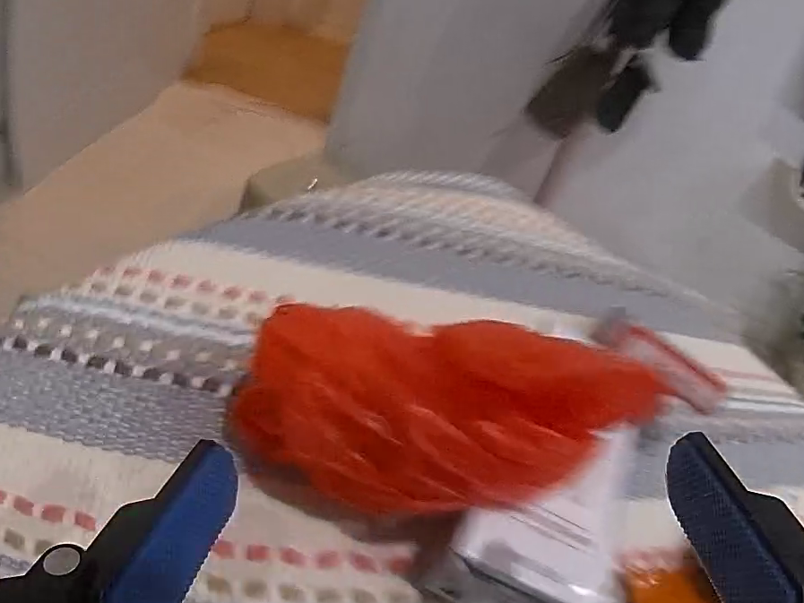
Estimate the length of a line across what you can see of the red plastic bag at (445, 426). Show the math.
Real size ≈ 6.2 cm
Edges: (436, 512), (456, 325)
Size in pixels = √((456 − 436)² + (512 − 325)²) = 188 px
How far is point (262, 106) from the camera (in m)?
2.050
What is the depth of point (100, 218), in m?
1.298
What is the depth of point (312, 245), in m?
0.315
